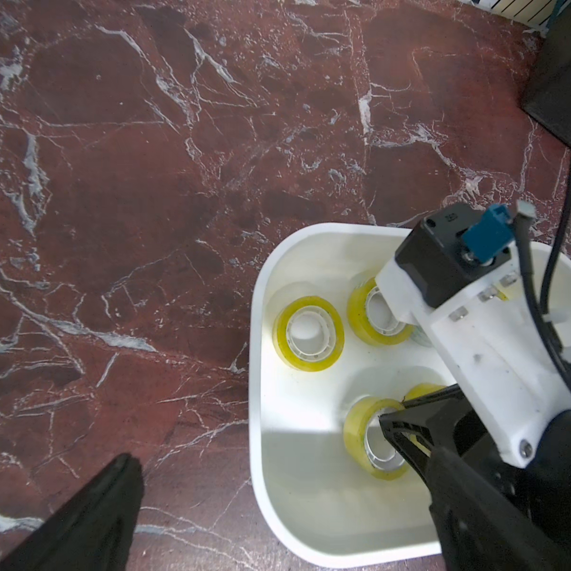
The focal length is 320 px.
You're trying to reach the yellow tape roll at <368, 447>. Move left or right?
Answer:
right
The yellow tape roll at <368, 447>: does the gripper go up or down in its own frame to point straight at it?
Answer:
down
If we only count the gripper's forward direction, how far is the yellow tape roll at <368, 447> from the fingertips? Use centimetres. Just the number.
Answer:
8.4
